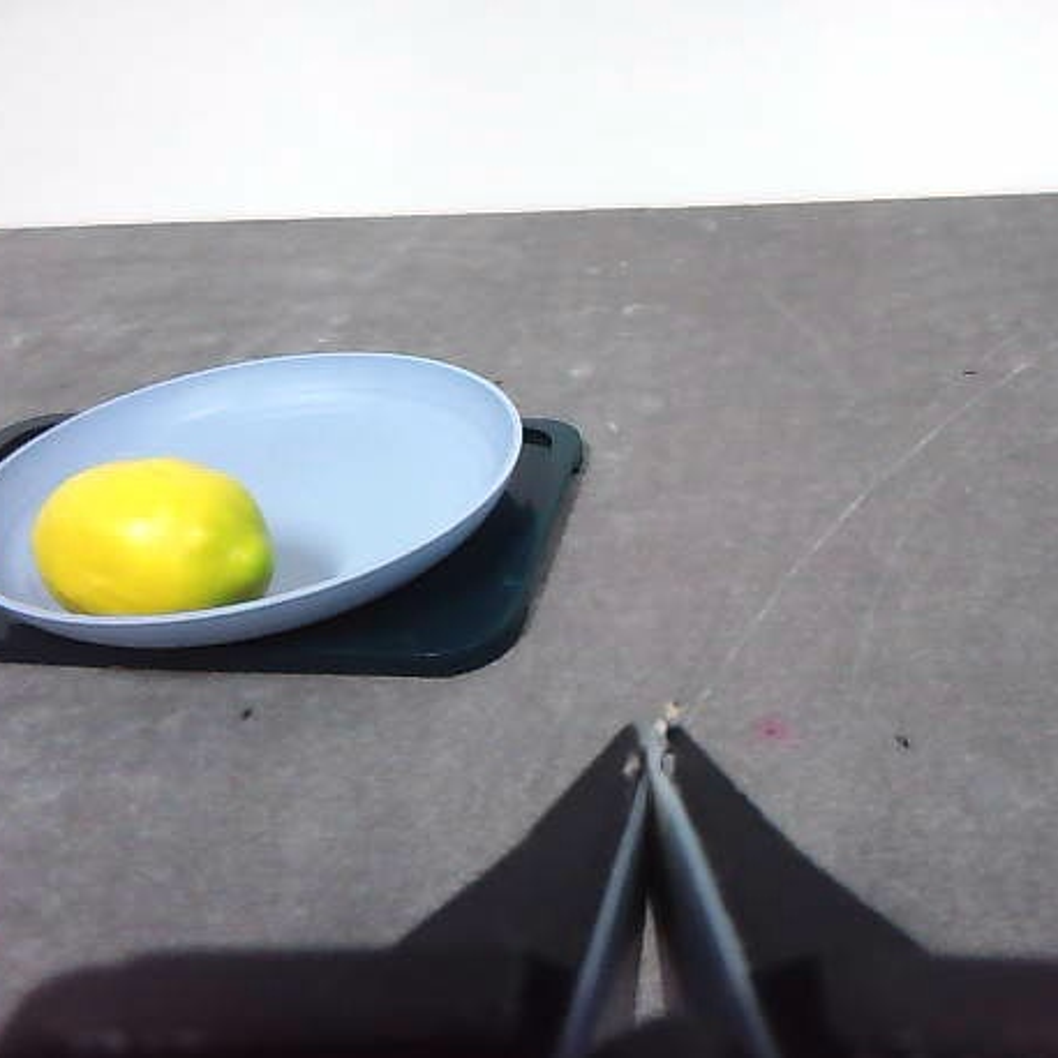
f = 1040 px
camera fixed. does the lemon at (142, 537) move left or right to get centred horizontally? right
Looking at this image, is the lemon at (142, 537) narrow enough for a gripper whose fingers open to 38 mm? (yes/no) no
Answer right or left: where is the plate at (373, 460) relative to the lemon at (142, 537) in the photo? right
